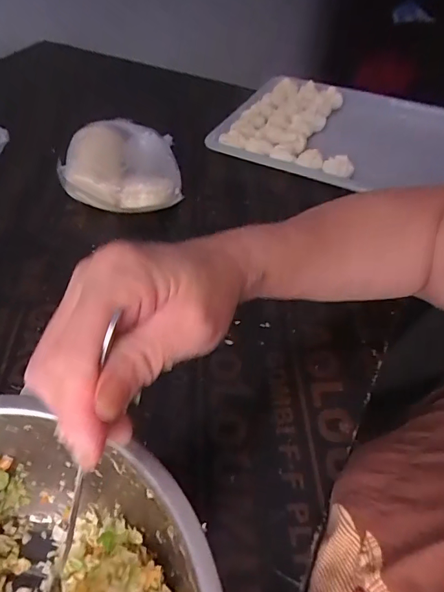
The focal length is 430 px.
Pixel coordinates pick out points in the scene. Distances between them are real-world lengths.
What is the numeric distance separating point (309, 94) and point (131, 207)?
299 millimetres

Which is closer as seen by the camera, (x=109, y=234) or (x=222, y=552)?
(x=222, y=552)

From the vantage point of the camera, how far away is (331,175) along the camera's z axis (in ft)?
1.647

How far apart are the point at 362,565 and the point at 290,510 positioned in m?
0.074

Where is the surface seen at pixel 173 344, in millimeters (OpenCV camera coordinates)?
(-21, 21, 186)

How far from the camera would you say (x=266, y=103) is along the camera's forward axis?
57.5 centimetres

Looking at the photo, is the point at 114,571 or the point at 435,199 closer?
the point at 114,571

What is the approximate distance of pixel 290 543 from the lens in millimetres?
277

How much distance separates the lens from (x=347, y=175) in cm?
50.5

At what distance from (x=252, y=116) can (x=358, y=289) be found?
1.107ft

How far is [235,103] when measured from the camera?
659mm

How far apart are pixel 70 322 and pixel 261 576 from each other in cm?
20.4

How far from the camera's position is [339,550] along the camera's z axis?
9.38 inches

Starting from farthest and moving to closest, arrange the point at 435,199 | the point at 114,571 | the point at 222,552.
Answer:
the point at 435,199, the point at 222,552, the point at 114,571

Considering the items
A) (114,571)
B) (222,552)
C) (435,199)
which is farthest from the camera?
(435,199)

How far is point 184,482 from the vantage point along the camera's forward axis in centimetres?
29.6

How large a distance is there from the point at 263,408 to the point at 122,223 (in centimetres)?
25.3

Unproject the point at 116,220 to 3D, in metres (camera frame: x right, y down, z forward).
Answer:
(-0.116, -0.082, 0.474)

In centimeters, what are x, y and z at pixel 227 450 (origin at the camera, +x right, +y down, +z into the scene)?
(0.4, 11.3, 31.7)

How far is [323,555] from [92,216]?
0.391 meters

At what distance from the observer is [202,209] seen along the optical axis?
48.8 centimetres

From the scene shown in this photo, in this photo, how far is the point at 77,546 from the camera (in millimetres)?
263
